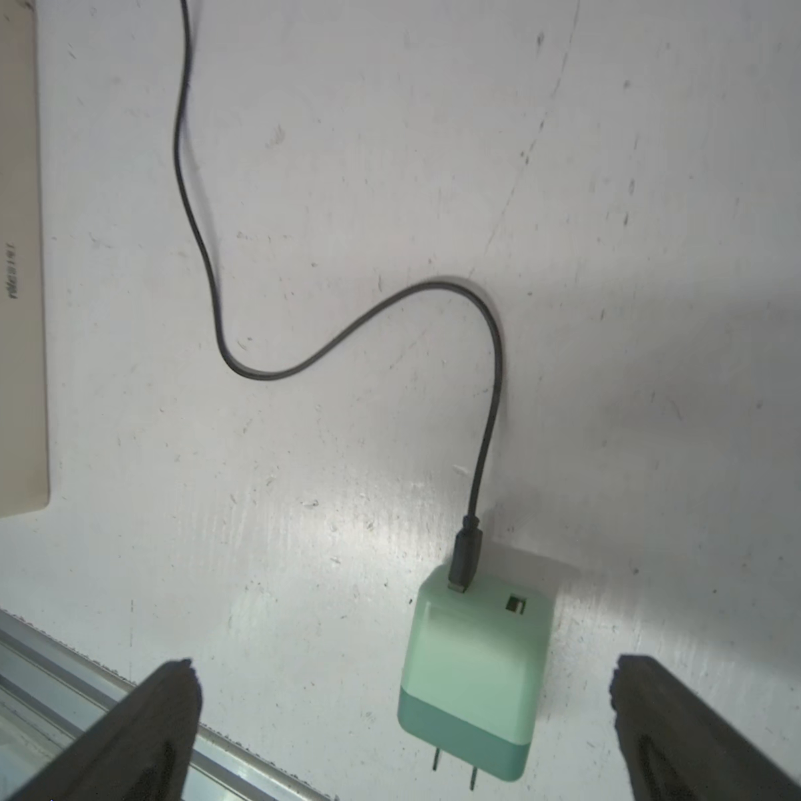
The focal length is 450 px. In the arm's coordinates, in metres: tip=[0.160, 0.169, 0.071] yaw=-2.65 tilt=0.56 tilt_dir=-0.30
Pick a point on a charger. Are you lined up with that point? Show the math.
Charger: at (470, 672)
Going straight down, the gripper lands at: (443, 596)
Error right in the picture: about 0.009 m
Error up in the picture: about -0.017 m
Picture right, in the arm's axes = (cos(yaw), sin(yaw)) = (cos(-2.65), sin(-2.65)) = (-0.882, -0.472)
Picture up, in the arm's axes = (-sin(yaw), cos(yaw)) = (0.472, -0.882)
Move = error right * picture right + error up * picture up = 0.009 * (-0.882, -0.472) + (-0.017) * (0.472, -0.882) = (-0.016, 0.011) m
Goal = tip + move = (0.160, 0.169) + (-0.016, 0.011) = (0.144, 0.180) m
Length of the move = sqrt((-0.016)^2 + 0.011^2) = 0.019 m
Lined up (within 0.02 m)? 0.019 < 0.02, so yes
